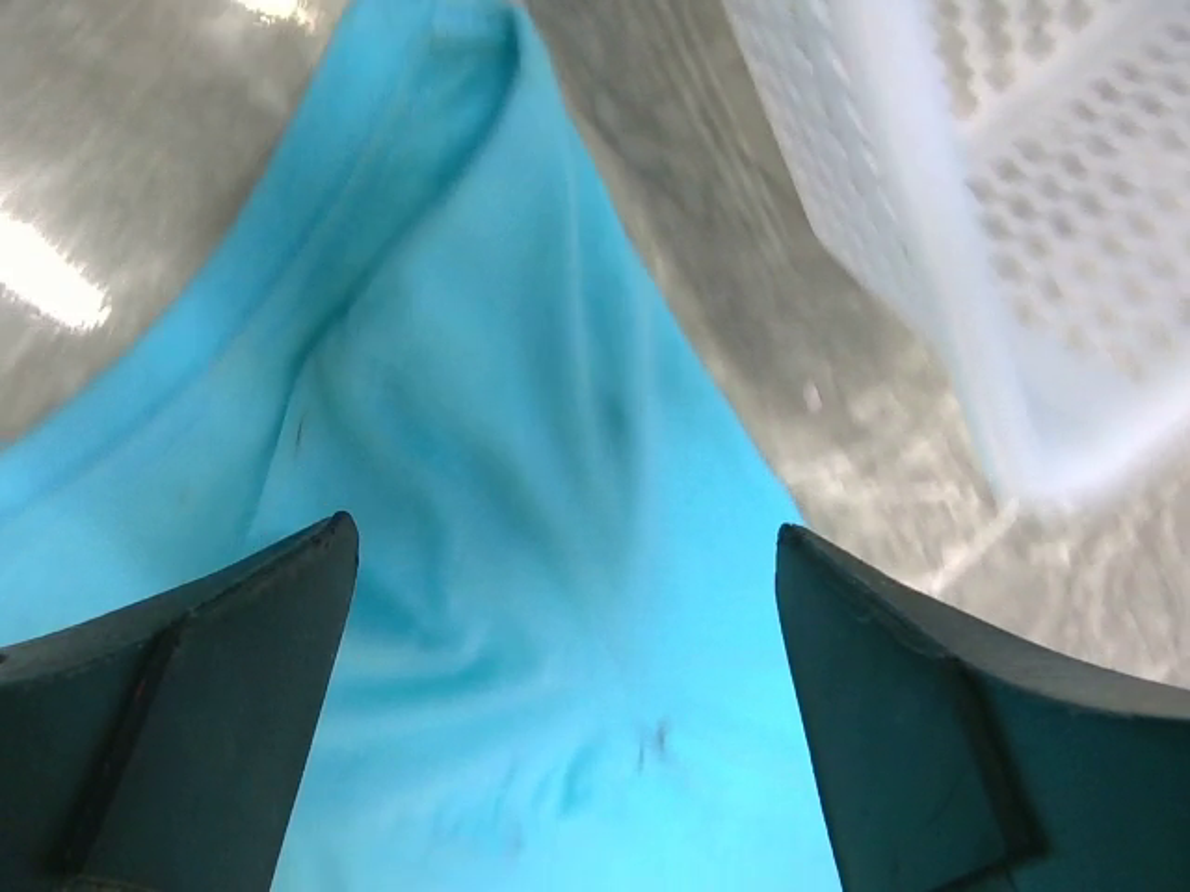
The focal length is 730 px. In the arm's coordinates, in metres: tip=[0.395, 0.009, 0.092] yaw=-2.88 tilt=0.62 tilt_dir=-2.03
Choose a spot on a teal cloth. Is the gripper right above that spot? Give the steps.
Teal cloth: pixel (428, 342)
Spot straight below the gripper: (463, 411)
Offset right in the image ≈ -0.009 m
Offset up in the image ≈ 0.022 m
Image right, in the arm's axes = (cos(yaw), sin(yaw)) = (cos(-2.88), sin(-2.88)) = (-0.966, -0.259)
Image up, in the arm's axes = (-sin(yaw), cos(yaw)) = (0.259, -0.966)
Move = offset right × image right + offset up × image up = -0.009 × (-0.966, -0.259) + 0.022 × (0.259, -0.966) = (0.014, -0.019) m
Target = tip + move = (0.395, 0.009) + (0.014, -0.019) = (0.409, -0.010) m
Distance to move = √(0.014² + (-0.019)²) = 0.024 m
Lined up (within 0.02 m)? 0.024 ≥ 0.02, so no
